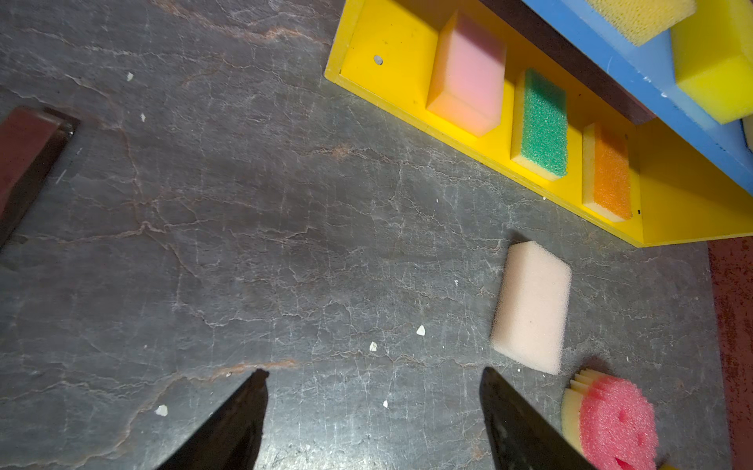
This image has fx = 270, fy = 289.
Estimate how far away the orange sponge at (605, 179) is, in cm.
35.9
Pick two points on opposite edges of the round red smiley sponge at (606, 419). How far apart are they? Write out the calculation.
Real span ≈ 10.3 cm
Edges: (562, 419), (653, 419)
Apparent span = 653 − 562 = 91 px
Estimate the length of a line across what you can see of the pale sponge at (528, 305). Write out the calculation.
Real span ≈ 7.6 cm
Edges: (498, 302), (567, 310)
Apparent span = √((567 − 498)² + (310 − 302)²) = 69 px
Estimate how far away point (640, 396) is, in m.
0.291
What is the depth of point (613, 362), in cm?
34.2
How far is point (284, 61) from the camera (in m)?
0.234
